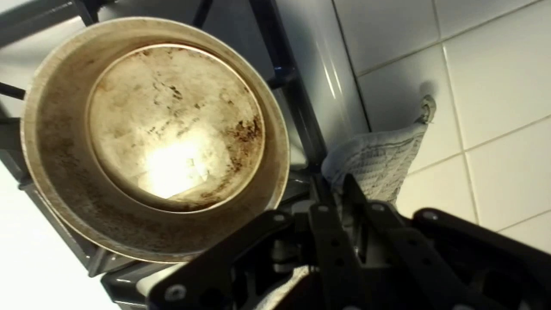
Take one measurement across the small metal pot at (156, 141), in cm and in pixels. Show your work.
Physical span ~ 16.1 cm
Edges: (45, 200), (256, 71)
Apparent span = sqrt((256 - 45)**2 + (200 - 71)**2) = 247 px
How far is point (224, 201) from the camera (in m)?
0.273
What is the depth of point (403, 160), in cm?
17.9
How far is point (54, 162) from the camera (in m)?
0.212
